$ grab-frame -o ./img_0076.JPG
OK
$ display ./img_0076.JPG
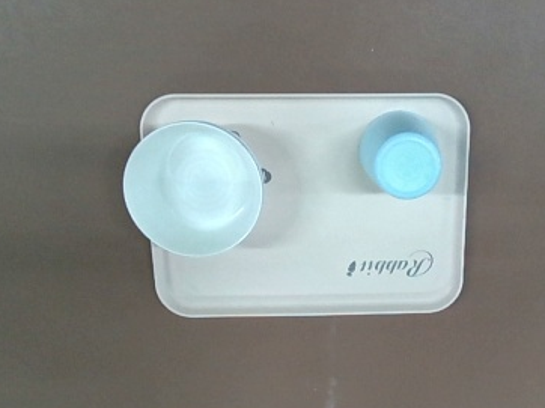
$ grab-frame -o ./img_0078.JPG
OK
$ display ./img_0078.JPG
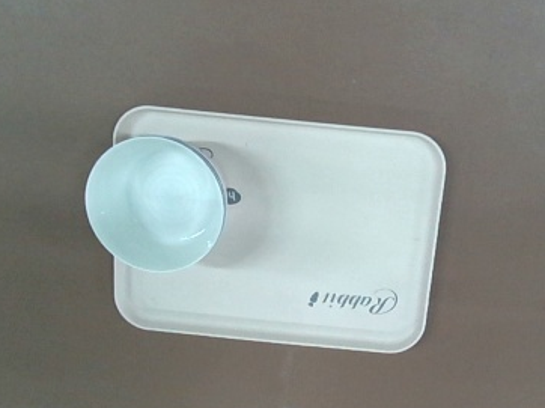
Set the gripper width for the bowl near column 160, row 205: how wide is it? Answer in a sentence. It measures about 12 cm.
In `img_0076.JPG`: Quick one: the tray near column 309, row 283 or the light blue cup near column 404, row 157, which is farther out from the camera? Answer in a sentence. I think the tray.
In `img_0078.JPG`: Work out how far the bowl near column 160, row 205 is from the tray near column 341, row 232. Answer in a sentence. They're about 17 cm apart.
